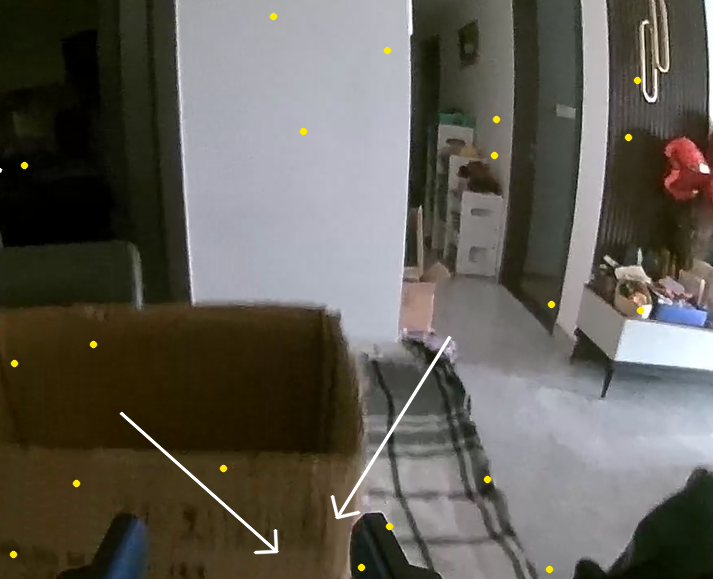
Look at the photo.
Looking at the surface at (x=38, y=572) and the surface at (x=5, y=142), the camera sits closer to the surface at (x=38, y=572).
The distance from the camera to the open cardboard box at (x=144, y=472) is 15 centimetres.
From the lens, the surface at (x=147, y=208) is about 142 centimetres away.
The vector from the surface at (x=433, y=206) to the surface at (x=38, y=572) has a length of 391 centimetres.
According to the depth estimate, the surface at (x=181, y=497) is 16 centimetres from the camera.
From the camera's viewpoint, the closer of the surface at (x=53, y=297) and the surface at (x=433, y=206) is the surface at (x=53, y=297).
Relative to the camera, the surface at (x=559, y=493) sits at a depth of 142 centimetres.
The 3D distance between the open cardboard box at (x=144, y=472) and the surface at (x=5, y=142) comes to 164 centimetres.
